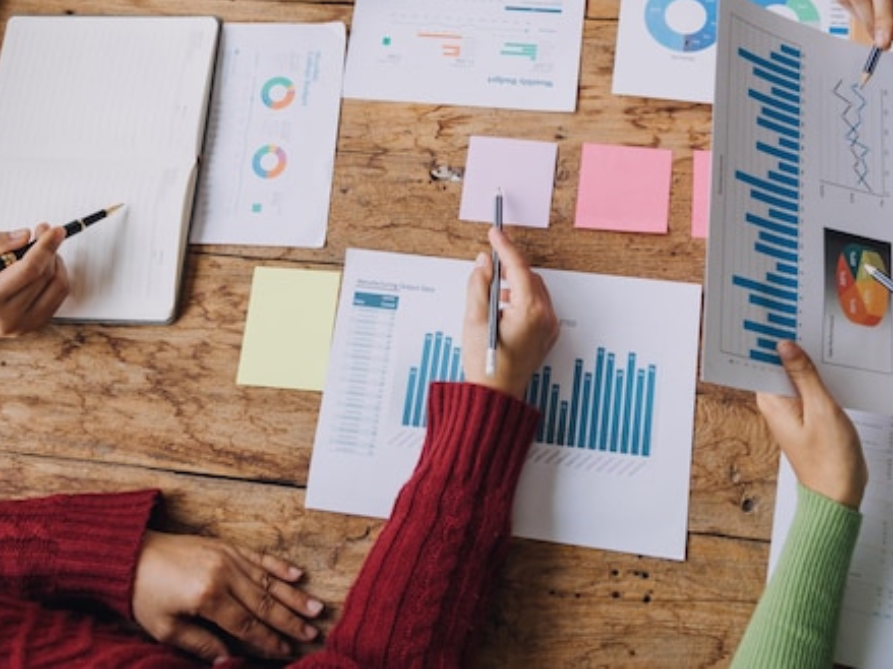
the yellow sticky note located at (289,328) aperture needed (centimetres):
9
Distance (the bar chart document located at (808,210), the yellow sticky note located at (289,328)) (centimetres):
39
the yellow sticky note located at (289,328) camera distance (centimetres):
84
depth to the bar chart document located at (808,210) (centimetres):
79
